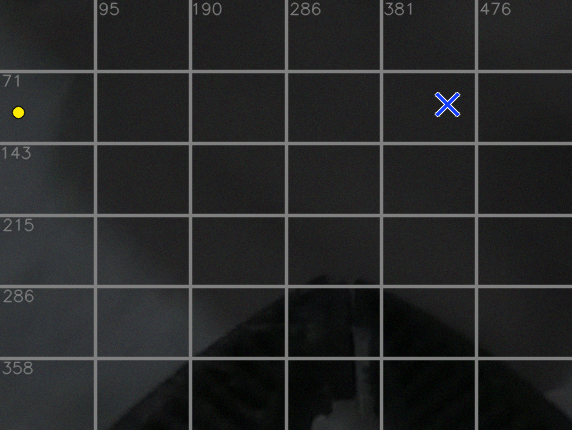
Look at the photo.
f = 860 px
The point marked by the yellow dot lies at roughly 6.5 inches from the camera.
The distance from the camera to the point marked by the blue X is 6.2 inches.
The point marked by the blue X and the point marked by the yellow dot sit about 3.1 inches from each other.
